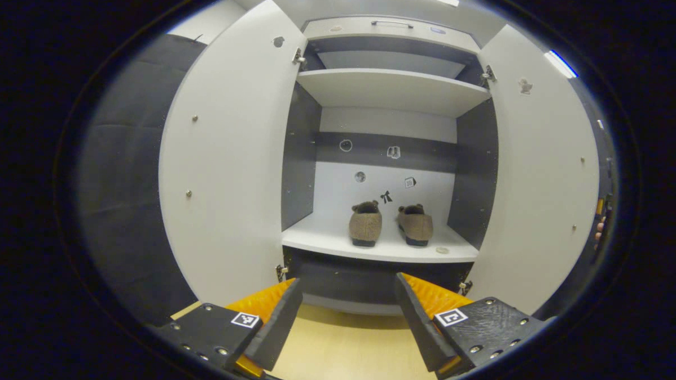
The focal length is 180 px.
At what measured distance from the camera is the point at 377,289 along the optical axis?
0.508m

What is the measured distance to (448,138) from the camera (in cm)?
57.5

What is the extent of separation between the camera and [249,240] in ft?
0.981

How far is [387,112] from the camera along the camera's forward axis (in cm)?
61.3

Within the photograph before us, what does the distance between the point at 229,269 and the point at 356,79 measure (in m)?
0.565

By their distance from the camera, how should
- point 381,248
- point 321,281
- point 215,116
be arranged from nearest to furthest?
1. point 215,116
2. point 381,248
3. point 321,281

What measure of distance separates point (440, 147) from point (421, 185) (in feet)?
0.604

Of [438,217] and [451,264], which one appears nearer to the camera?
[451,264]

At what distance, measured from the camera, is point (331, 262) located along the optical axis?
0.639 m

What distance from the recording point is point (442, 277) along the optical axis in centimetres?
49.1

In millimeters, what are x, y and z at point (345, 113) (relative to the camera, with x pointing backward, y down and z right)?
(-646, -339, 28)

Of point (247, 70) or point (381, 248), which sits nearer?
point (247, 70)

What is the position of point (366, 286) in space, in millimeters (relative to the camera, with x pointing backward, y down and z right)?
(-524, 370, 94)

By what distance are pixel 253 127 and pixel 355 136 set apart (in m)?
0.444

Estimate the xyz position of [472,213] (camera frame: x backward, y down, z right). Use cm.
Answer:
(-43.4, 8.1, 40.8)

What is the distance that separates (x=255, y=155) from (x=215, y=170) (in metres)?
0.100

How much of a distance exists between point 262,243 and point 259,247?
0.013 meters

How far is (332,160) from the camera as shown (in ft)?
2.222

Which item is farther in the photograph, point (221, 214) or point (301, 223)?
point (301, 223)

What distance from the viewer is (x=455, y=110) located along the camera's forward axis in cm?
47.4

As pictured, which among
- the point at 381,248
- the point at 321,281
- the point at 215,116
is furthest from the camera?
the point at 321,281

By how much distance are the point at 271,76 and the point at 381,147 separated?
1.554 feet

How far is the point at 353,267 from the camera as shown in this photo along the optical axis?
0.620 metres
